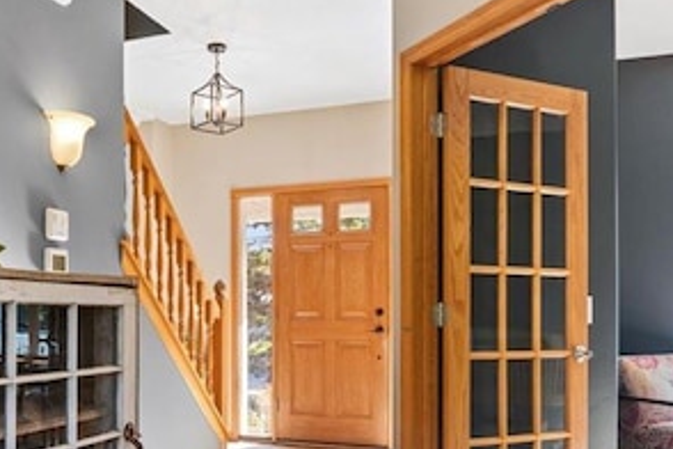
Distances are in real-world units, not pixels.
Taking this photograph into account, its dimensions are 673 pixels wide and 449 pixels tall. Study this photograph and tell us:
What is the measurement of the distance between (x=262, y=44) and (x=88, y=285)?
3.13 m

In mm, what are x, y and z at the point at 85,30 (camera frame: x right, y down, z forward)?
(-1209, -924, 3603)

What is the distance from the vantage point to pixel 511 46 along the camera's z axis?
349 centimetres

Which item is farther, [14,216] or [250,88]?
[250,88]

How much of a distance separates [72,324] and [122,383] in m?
0.32

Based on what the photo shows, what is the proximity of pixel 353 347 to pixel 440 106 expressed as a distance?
135 inches

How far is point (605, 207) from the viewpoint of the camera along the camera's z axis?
12.6ft

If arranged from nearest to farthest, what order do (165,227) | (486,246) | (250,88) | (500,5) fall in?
(500,5)
(486,246)
(165,227)
(250,88)

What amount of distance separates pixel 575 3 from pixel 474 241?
1.27 meters

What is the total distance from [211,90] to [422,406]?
8.82ft

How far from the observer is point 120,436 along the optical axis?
2.33 m

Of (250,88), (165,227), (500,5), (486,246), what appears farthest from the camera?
(250,88)

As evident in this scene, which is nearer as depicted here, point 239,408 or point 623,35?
point 623,35

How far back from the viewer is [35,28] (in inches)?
126

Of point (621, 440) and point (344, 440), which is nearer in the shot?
point (621, 440)

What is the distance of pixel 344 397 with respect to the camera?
20.4ft

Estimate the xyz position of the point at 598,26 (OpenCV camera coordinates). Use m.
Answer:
(1.16, -0.88, 3.80)

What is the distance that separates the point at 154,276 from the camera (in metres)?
4.27

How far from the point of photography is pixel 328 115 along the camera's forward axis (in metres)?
6.56

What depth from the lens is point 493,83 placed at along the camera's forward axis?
333cm

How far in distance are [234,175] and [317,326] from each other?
153 centimetres

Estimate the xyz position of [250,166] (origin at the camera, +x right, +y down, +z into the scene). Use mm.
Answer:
(-772, -500, 6668)

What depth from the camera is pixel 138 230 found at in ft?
13.7
